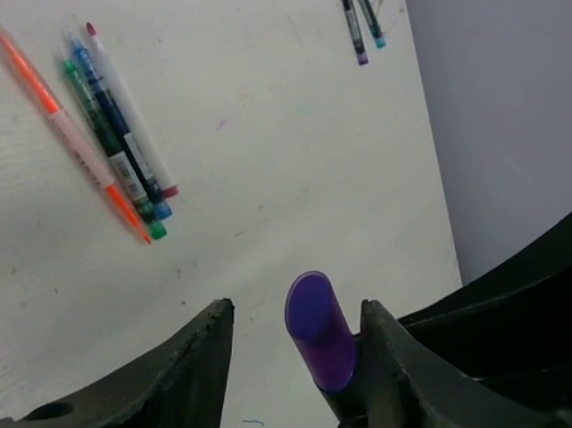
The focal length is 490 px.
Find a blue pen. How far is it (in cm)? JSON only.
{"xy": [93, 81], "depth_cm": 28.1}
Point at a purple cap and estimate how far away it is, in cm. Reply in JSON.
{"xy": [318, 327], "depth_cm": 15.1}
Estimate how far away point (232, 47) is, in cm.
38.1
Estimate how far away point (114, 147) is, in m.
0.287
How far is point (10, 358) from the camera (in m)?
0.244
